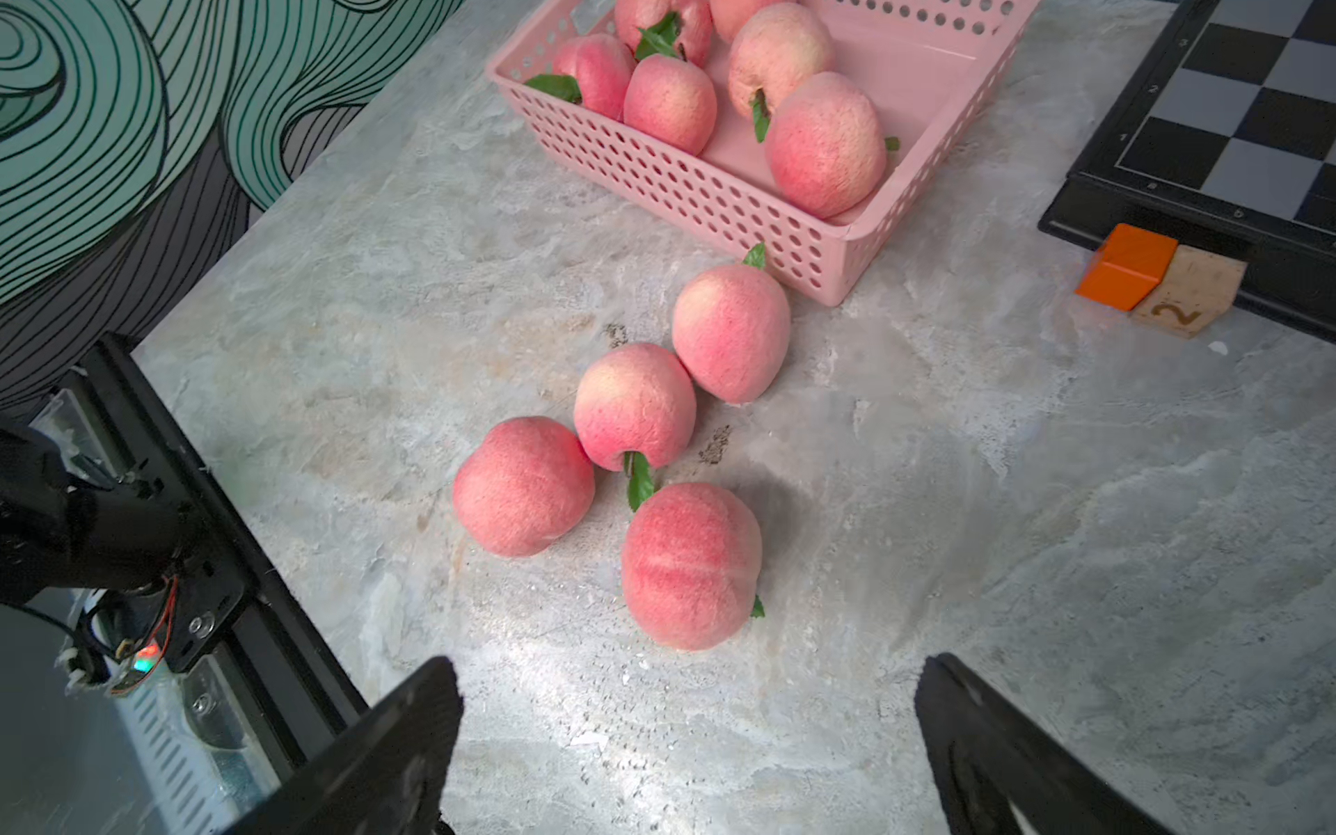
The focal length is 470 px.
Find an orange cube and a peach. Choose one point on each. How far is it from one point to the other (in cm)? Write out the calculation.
Orange cube: at (1129, 265), depth ≈ 25.8 cm
Peach: at (526, 476), depth ≈ 25.8 cm
Gap across the image ≈ 35.0 cm
Depth gap = 25.8 − 25.8 = 0.0 cm
Total distance = √(gap across the image² + depth gap²) = √(35.0² + 0.0²) = 35.0 cm
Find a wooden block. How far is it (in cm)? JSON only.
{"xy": [1194, 293], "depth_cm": 24.5}
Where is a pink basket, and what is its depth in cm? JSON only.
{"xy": [925, 53], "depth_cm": 37.7}
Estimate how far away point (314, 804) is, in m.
0.063
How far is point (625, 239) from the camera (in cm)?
38.9
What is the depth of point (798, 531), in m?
0.278
